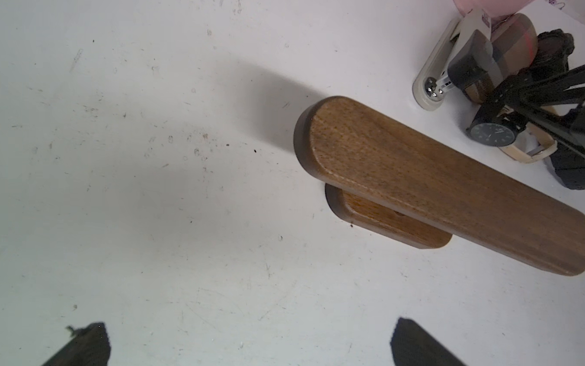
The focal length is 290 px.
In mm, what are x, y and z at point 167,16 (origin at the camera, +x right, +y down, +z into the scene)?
(-108, -134, 233)

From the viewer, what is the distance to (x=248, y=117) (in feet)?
0.81

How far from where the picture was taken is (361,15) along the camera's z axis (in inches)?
13.33

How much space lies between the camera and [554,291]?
14.51 inches

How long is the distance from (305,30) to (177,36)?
13.2 cm

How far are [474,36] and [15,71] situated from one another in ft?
1.33

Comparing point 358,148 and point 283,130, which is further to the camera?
point 283,130

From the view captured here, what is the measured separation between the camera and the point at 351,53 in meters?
0.32

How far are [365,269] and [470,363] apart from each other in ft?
0.42

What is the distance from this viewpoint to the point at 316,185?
0.860 feet

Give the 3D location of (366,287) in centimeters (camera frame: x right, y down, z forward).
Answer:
(6.1, 8.3, 26.2)

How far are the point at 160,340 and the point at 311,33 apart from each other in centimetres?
28.7

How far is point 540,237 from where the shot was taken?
0.24 metres

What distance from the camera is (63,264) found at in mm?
167

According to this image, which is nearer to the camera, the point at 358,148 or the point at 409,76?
the point at 358,148

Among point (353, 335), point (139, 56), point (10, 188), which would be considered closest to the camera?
point (10, 188)

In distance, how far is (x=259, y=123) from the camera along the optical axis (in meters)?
0.25

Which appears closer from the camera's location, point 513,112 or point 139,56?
point 139,56

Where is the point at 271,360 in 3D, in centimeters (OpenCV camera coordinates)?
(-1.6, 11.9, 21.4)

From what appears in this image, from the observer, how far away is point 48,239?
166 mm

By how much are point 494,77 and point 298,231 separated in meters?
0.29

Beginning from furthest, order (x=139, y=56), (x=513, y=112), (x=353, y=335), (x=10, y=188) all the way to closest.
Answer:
1. (x=513, y=112)
2. (x=353, y=335)
3. (x=139, y=56)
4. (x=10, y=188)

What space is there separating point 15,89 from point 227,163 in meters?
0.15
